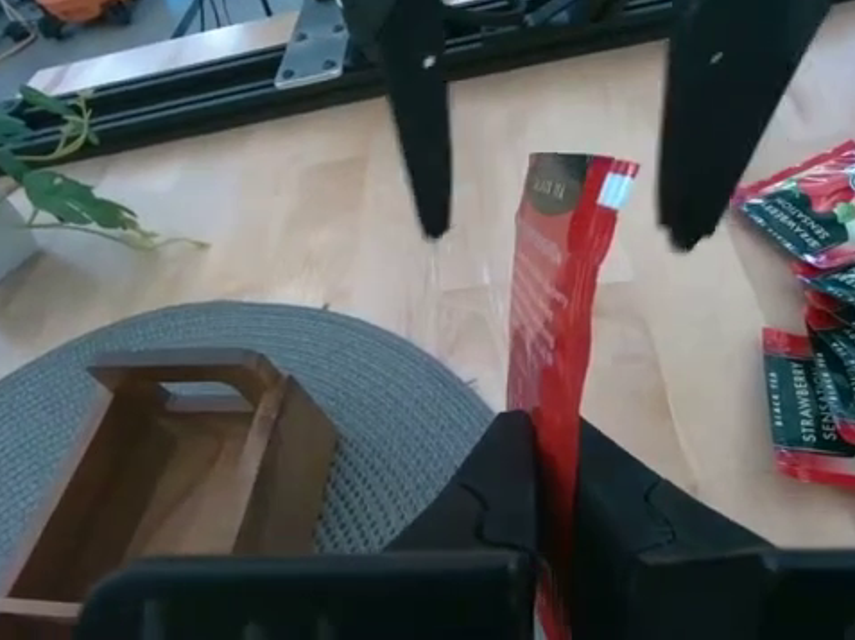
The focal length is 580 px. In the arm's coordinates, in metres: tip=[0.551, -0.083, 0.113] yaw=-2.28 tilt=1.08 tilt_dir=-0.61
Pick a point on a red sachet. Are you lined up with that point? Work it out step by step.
Red sachet: at (560, 289)
Going straight down, the gripper lands at: (530, 424)
Offset right in the picture ≈ 0.008 m
Offset up in the picture ≈ -0.002 m
Picture right, in the arm's axes = (cos(yaw), sin(yaw)) = (cos(-2.28), sin(-2.28)) = (-0.651, -0.759)
Picture up, in the arm's axes = (-sin(yaw), cos(yaw)) = (0.759, -0.651)
Move = offset right * picture right + offset up * picture up = 0.008 * (-0.651, -0.759) + (-0.002) * (0.759, -0.651) = (-0.007, -0.005) m
Goal = tip + move = (0.551, -0.083) + (-0.007, -0.005) = (0.544, -0.088) m
Length of the move = sqrt((-0.007)^2 + (-0.005)^2) = 0.009 m
Lined up (within 0.02 m)? 0.009 < 0.02, so yes
